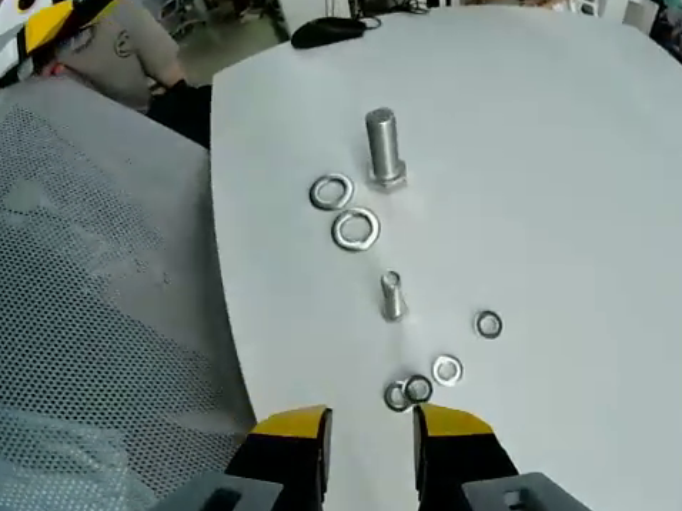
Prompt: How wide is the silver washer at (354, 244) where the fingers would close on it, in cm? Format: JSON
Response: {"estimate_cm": 3.3}

